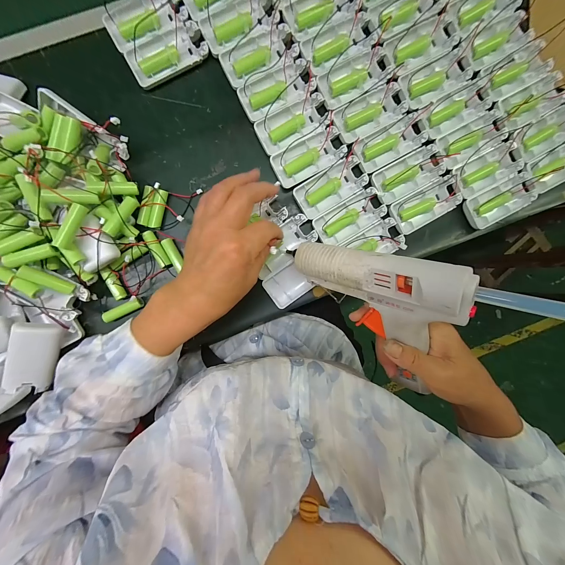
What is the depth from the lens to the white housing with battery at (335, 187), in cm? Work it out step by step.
Edges: (303, 212), (365, 173)
True size parallel to the image plane ≈ 9.6 cm
Size in pixels = √((365 − 303)² + (212 − 173)²) = 73 px
Focal length ≈ 240 px
Distance from the camera = focal length × true size ÷ size in pixels = 240 × 9.6 ÷ 73 = 31.6 cm
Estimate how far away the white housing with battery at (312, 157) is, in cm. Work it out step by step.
Edges: (273, 170), (337, 134)
True size parallel to the image plane ≈ 9.4 cm
Size in pixels = √((337 − 273)² + (170 − 134)²) = 73 px
Distance from the camera = focal length × true size ÷ size in pixels = 240 × 9.4 ÷ 73 = 30.9 cm
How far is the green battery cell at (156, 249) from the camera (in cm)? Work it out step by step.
Edges: (146, 231), (166, 267)
True size parallel to the image plane ≈ 5.3 cm
Size in pixels = √((166 − 146)² + (267 − 231)²) = 41 px
Distance from the camera = focal length × true size ÷ size in pixels = 240 × 5.3 ÷ 41 = 31.0 cm
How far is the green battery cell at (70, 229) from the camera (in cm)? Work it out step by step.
Edges: (80, 204), (59, 249)
True size parallel to the image plane ≈ 5.2 cm
Size in pixels = √((80 − 59)² + (249 − 204)²) = 50 px
Distance from the camera = focal length × true size ÷ size in pixels = 240 × 5.2 ÷ 50 = 25.0 cm
